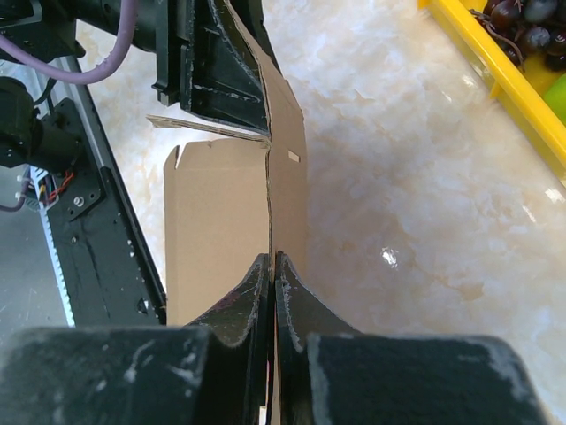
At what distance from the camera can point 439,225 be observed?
0.31 meters

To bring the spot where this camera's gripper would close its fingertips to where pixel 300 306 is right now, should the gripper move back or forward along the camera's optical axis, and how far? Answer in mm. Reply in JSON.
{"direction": "back", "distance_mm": 59}

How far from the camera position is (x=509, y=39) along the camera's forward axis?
0.941 feet

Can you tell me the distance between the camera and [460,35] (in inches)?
12.51

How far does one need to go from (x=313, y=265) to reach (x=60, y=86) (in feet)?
1.67

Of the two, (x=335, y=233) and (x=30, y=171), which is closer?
(x=335, y=233)

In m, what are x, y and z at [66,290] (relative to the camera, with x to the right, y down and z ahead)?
(-0.285, 0.100, 0.453)

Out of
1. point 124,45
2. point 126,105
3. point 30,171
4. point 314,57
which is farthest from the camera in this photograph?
point 30,171

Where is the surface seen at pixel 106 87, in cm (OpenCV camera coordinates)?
(-26.7, -19.4, 51.9)

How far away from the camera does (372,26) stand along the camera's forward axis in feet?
1.24

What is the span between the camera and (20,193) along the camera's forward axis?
52.3 cm

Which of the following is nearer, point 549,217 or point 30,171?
point 549,217

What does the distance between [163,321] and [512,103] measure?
1.353ft

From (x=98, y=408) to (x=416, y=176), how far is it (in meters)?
0.34

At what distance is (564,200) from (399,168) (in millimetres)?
135

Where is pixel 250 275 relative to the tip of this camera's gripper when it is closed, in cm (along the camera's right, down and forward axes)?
(-0.7, 0.0, -3.2)

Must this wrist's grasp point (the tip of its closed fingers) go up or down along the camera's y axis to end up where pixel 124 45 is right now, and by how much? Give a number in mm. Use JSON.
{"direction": "up", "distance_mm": 127}

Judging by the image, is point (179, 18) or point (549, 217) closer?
point (179, 18)

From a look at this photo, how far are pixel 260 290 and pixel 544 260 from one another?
0.927ft

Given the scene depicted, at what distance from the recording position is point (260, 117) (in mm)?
257

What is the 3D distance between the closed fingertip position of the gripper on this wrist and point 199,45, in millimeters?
165

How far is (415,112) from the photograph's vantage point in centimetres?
34.2

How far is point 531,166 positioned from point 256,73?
0.25m

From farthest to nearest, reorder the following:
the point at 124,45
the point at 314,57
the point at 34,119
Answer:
the point at 34,119
the point at 314,57
the point at 124,45

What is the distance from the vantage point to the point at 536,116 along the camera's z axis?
0.25 metres

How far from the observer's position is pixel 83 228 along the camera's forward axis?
1.528 ft

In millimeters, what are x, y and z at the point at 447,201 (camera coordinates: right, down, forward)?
(150, -13, 315)
